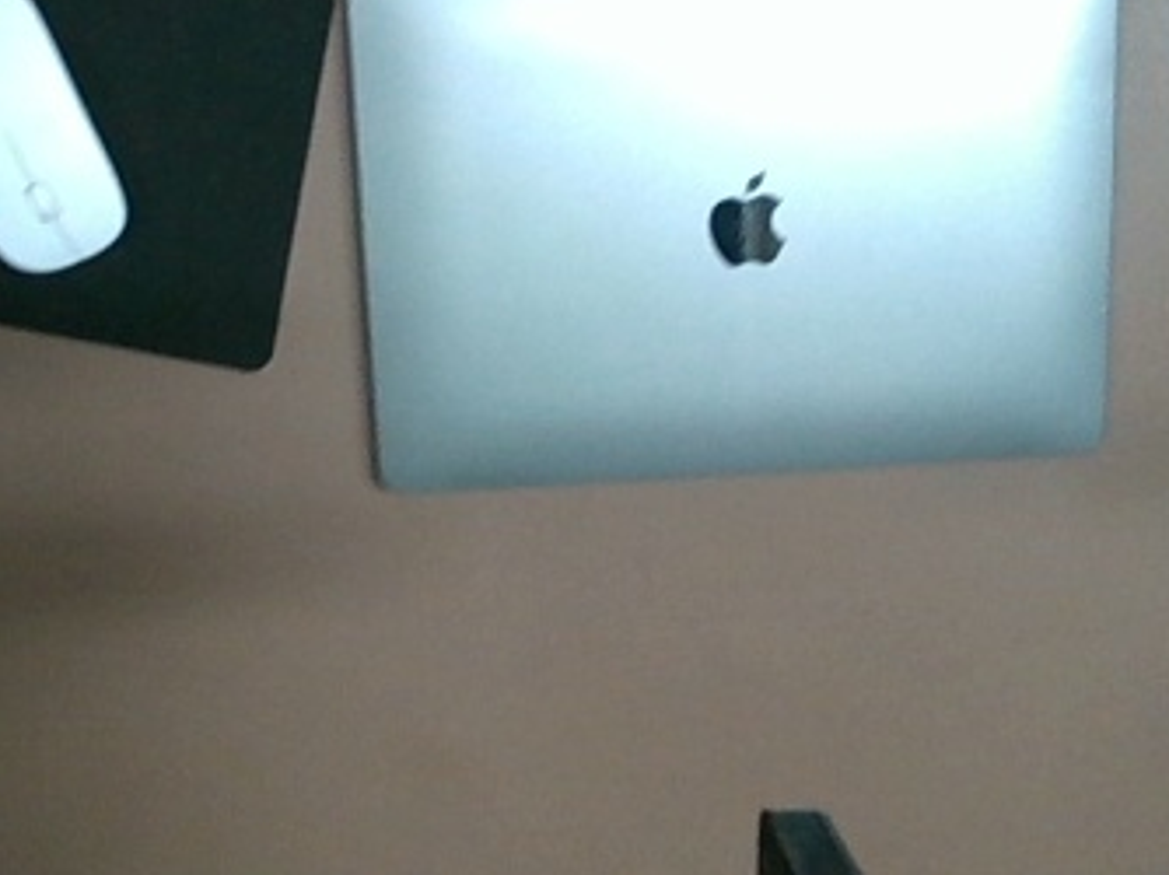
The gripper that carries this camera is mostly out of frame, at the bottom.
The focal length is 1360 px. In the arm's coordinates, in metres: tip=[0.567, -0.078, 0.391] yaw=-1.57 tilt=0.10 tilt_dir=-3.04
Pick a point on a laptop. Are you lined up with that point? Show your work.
Laptop: pixel (740, 211)
Spot straight below the gripper: (415, 304)
Offset right in the picture: about 0.131 m
Offset up in the picture: about 0.034 m
Picture right, in the arm's axes = (cos(yaw), sin(yaw)) = (cos(-1.57), sin(-1.57)) = (0.001, -1.000)
Picture up, in the arm's axes = (-sin(yaw), cos(yaw)) = (1.000, 0.001)
Move = offset right * picture right + offset up * picture up = 0.131 * (0.001, -1.000) + 0.034 * (1.000, 0.001) = (0.034, -0.131) m
Goal = tip + move = (0.567, -0.078) + (0.034, -0.131) = (0.601, -0.209) m
Length of the move = sqrt(0.034^2 + (-0.131)^2) = 0.135 m
Lined up (within 0.02 m)? 0.135 >= 0.02, so no
